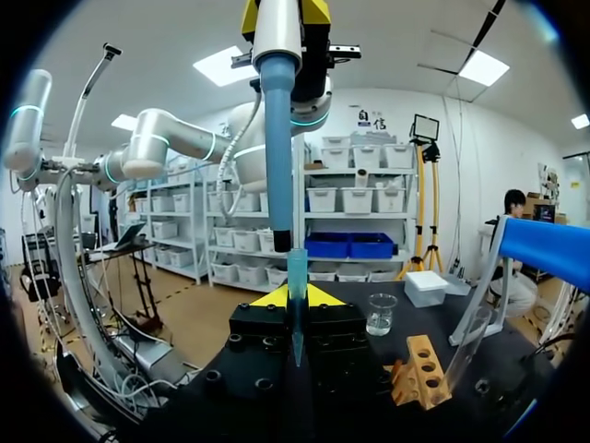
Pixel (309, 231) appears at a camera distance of 2.33 metres.
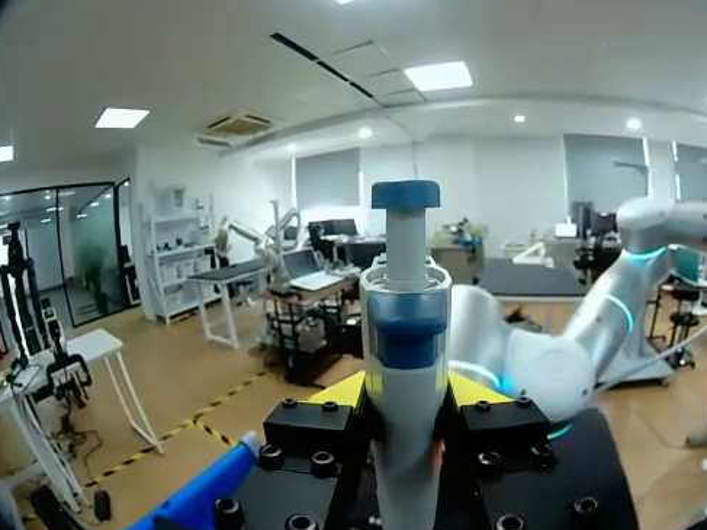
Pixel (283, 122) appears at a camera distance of 4.02 metres.
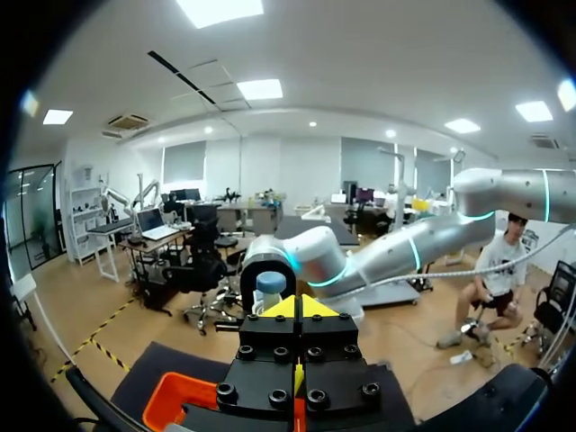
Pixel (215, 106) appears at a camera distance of 2.68 metres.
